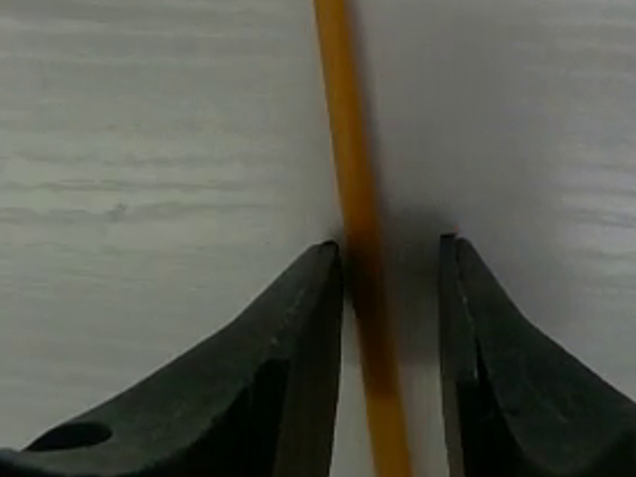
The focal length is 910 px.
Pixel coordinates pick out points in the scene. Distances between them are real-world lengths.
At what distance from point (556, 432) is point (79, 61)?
0.13m

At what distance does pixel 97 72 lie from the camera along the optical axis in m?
0.15

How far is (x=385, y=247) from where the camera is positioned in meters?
0.15

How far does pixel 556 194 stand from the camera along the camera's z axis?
148 mm

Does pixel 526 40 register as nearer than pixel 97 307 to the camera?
Yes

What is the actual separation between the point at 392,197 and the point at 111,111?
4.8 cm

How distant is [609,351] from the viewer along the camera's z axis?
15.9 cm

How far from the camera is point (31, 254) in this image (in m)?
0.16

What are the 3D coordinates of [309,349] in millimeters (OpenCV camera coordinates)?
(-1, 11, 99)

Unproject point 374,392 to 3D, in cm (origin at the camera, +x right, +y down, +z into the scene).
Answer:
(1.0, 2.7, 16.4)

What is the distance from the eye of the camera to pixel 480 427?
0.245ft

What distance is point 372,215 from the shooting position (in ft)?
0.49

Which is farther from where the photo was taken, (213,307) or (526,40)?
(213,307)

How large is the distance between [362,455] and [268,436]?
3.96 inches

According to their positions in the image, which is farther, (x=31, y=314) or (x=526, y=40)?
(x=31, y=314)

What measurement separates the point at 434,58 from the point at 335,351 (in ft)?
0.17

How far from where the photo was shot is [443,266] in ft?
0.43

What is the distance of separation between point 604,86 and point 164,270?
8.0 cm

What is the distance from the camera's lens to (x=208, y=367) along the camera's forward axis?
95 mm

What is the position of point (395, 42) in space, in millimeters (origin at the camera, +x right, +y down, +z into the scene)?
(12, -31, 140)

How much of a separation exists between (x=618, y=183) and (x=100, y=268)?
89 millimetres
